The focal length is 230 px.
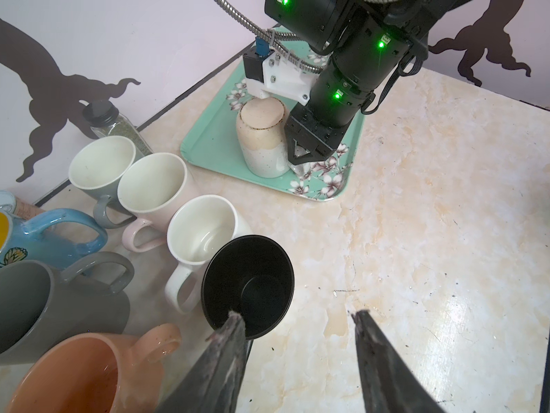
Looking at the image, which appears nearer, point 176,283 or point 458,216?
point 176,283

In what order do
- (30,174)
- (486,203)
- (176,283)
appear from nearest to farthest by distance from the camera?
(176,283) → (486,203) → (30,174)

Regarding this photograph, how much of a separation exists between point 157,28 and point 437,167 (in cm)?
59.2

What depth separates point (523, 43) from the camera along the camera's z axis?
0.413 metres

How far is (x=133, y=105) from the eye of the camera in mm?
498

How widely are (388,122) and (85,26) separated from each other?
54.9cm

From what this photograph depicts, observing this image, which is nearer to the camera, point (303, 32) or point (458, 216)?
point (303, 32)

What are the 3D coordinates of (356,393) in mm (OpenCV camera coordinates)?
(92, 194, 256)

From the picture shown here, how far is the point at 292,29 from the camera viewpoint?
0.652ft

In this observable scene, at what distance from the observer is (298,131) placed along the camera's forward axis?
0.270m

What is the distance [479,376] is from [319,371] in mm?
180

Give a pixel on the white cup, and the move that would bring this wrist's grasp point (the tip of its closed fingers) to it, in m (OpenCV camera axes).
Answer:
(201,229), offset (-0.110, -0.017, 0.246)

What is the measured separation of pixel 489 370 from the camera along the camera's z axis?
0.248 meters

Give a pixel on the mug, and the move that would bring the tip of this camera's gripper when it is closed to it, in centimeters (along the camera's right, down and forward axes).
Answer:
(261, 143), offset (-2.6, -13.2, 23.3)

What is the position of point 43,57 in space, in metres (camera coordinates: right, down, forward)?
(-0.354, -0.215, 0.381)

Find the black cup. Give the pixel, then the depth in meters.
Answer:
[248, 282], 0.315 meters

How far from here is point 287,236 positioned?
0.349 metres

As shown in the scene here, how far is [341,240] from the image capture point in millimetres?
336

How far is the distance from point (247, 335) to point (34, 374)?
17.8cm

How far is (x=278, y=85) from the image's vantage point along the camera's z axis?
0.277m
